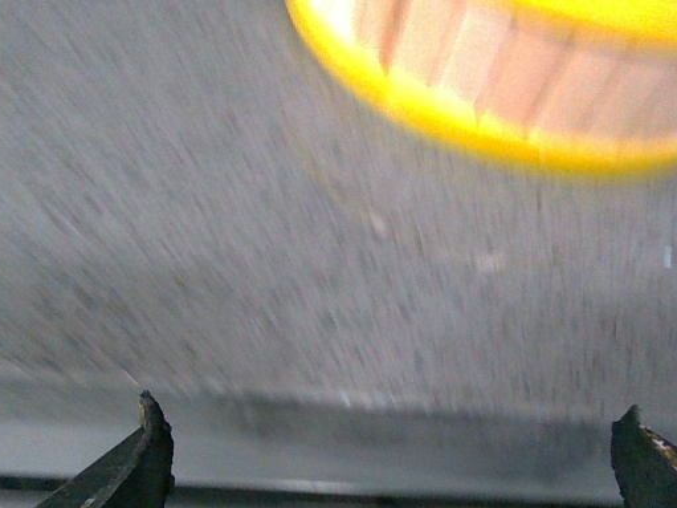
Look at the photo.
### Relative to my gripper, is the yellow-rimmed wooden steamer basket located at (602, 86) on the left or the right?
right

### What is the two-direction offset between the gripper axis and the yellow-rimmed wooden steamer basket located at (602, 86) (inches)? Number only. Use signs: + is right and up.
(2.9, 2.1)

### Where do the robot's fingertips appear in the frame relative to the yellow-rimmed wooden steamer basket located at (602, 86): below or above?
below

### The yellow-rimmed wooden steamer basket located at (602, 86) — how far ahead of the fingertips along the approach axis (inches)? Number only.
4.0

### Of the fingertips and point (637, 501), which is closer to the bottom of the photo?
point (637, 501)

